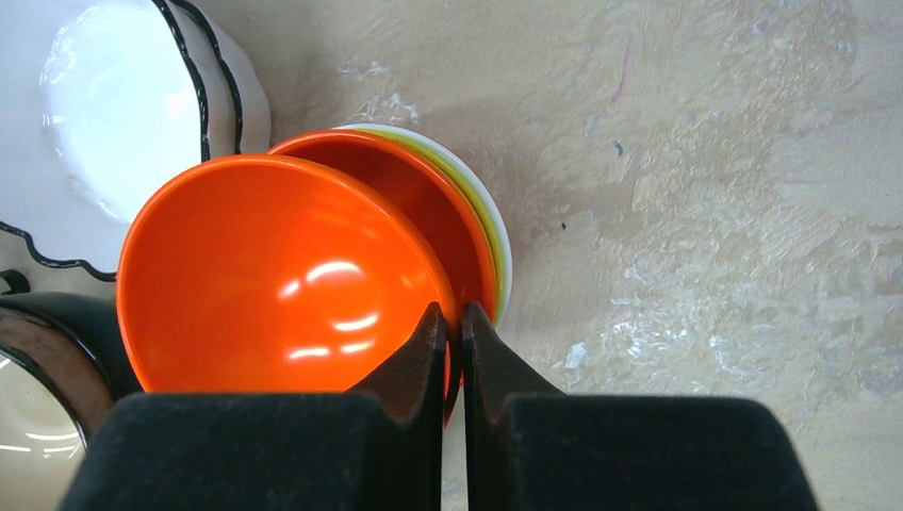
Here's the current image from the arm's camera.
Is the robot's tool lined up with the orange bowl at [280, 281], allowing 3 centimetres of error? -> no
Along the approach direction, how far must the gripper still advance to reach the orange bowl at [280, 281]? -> 2.0 centimetres
